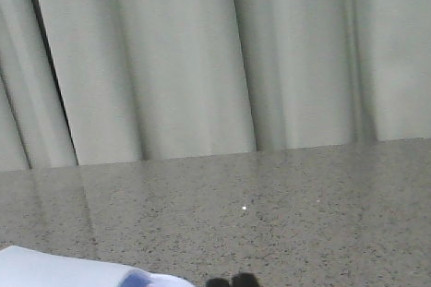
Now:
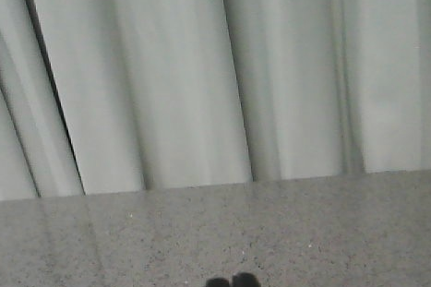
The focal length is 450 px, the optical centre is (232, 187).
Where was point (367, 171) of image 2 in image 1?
[380, 139]
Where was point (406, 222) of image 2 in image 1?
[425, 179]
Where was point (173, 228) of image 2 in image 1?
[168, 190]
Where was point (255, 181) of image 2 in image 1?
[259, 150]
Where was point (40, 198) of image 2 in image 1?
[30, 169]
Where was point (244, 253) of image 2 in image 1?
[245, 208]
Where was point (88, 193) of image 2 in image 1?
[81, 163]
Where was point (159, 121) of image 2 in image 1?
[157, 87]
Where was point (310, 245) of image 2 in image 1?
[318, 200]
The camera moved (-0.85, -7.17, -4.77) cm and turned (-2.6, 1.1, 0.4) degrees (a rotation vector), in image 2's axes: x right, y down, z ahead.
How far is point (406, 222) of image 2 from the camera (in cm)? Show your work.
Match in image 1: (425, 179)
Lens distortion: small
With the camera's turn undone = (425, 179) rotated by (2.6, -1.1, -0.4) degrees = (415, 157)
Shift in y = 157 - 222 = -65 px
Pixels from centre = 157 - 187 = -30 px
Depth = (focal length * move down - pixels from centre * move ahead) / shift = (450 * (-7.17) - (-30) * (-4.77)) / (-65) = (-3226.5 - 143.1) / (-65) = -3369.6 / (-65) = 51.8 cm
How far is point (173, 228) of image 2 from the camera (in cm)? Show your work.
Match in image 1: (168, 190)
Lens distortion: small
With the camera's turn undone = (168, 190) rotated by (2.6, -1.1, -0.4) degrees = (159, 170)
Shift in y = 170 - 228 = -58 px
Pixels from centre = 170 - 187 = -17 px
Depth = (focal length * move down - pixels from centre * move ahead) / shift = (450 * (-7.17) - (-17) * (-4.77)) / (-58) = (-3226.5 - 81.09) / (-58) = -3307.59 / (-58) = 57.0 cm
